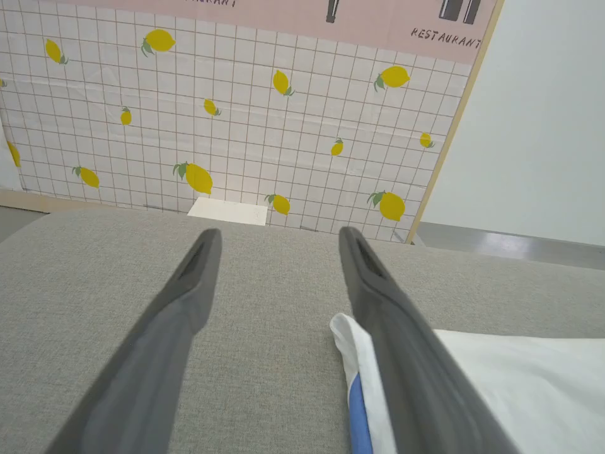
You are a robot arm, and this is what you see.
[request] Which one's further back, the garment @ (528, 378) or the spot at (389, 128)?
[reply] the spot at (389, 128)
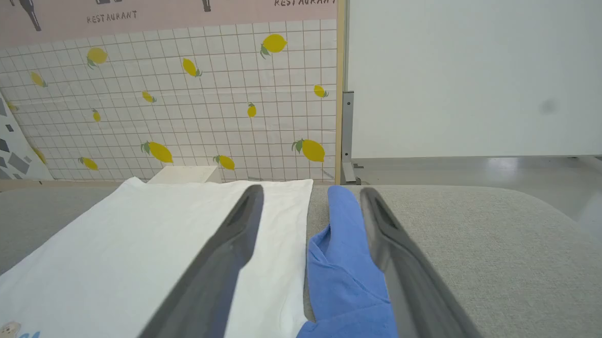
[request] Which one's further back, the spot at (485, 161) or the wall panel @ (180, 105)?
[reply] the spot at (485, 161)
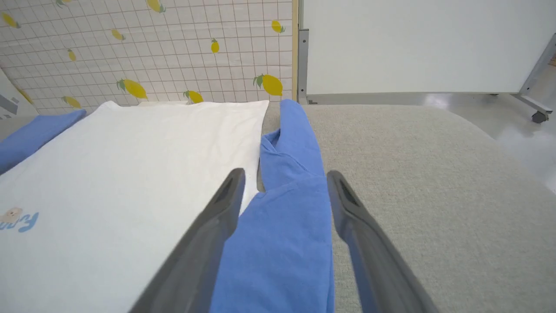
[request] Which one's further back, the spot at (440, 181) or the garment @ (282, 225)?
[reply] the spot at (440, 181)
